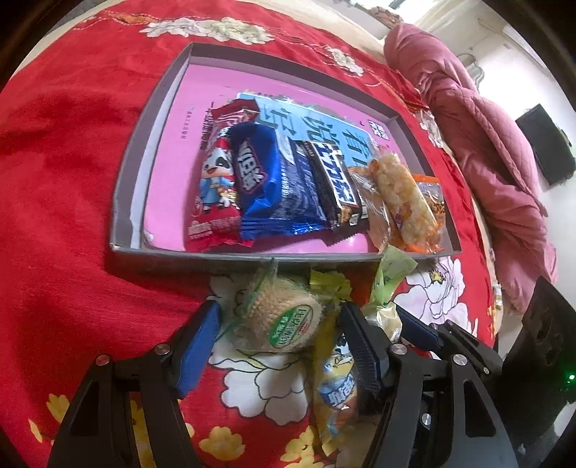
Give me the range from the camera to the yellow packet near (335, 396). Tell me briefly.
0.103 m or so.
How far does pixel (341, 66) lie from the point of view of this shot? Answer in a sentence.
It's 0.291 m away.
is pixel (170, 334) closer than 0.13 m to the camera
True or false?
True.
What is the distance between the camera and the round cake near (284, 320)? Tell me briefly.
Estimated at 0.098 m.
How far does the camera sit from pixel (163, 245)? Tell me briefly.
Approximately 0.103 m.
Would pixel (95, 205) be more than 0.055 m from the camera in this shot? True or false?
True.
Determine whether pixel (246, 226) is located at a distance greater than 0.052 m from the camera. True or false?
True.
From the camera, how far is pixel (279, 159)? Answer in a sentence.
I'd estimate 0.102 m.
